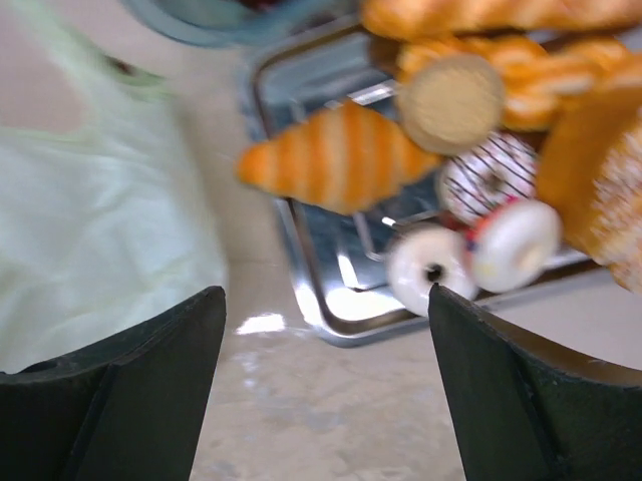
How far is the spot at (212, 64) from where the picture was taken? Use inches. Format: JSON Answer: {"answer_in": 12.6}
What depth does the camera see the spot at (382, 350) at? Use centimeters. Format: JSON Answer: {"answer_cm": 33.5}
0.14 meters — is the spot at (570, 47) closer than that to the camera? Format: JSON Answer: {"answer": false}
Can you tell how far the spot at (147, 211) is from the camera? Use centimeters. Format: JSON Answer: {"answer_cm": 24.2}
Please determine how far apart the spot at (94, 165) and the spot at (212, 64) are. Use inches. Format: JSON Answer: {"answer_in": 5.7}
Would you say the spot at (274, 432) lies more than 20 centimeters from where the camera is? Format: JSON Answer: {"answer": true}
